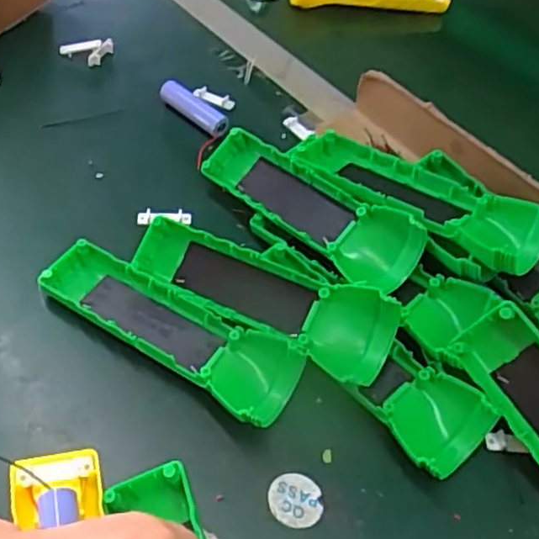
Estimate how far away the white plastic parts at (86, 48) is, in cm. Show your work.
Edges: (59, 54), (113, 44)
True span ≈ 5.0 cm
Span in pixels = √((113 - 59)² + (54 - 44)²) = 55 px
Focal length ≈ 650 px
Distance from the camera = focal length · true span / span in pixels = 650 · 5.0 / 55 = 59.1 cm
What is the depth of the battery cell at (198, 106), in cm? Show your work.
Edges: (160, 87), (226, 131)
True span ≈ 6.4 cm
Span in pixels = √((226 - 160)² + (131 - 87)²) = 79 px
Distance from the camera = focal length · true span / span in pixels = 650 · 6.4 / 79 = 52.7 cm
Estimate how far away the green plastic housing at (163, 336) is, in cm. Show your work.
Edges: (66, 251), (291, 398)
True span ≈ 15.8 cm
Span in pixels = √((291 - 66)² + (398 - 251)²) = 269 px
Distance from the camera = focal length · true span / span in pixels = 650 · 15.8 / 269 = 38.2 cm
